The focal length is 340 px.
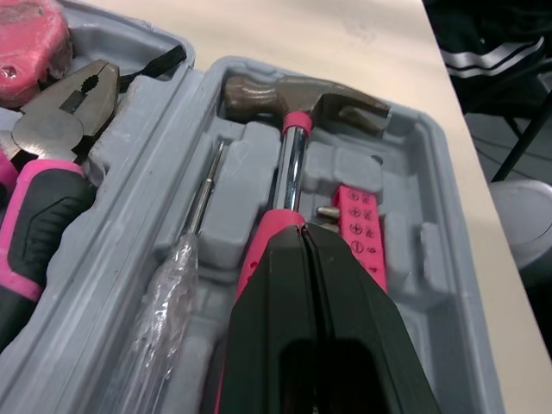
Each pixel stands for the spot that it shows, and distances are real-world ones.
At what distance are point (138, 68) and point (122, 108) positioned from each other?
0.044 m

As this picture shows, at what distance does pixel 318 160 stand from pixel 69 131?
92 mm

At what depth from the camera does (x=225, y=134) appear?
143 millimetres

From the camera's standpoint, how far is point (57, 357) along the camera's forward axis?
8.2cm

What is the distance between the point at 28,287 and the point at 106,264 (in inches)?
0.78

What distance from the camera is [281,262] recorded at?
0.074 meters

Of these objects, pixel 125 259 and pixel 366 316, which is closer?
pixel 366 316

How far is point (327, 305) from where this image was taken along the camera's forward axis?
2.48 inches

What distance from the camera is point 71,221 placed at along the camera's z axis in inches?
4.06

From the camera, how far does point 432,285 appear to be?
117 mm

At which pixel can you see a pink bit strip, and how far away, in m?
(359, 228), 0.126 m

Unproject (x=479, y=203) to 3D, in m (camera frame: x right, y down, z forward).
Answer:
(0.097, -0.001, 0.161)

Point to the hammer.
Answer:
(297, 99)

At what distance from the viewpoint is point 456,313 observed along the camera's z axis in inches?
4.43

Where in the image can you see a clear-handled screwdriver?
(185, 251)

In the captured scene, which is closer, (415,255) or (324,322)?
(324,322)

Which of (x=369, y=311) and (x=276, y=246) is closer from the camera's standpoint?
(x=369, y=311)

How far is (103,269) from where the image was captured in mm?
97

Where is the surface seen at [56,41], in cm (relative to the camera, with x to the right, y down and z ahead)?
(-9.2, -6.9, 14.3)

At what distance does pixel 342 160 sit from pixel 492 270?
0.253 ft
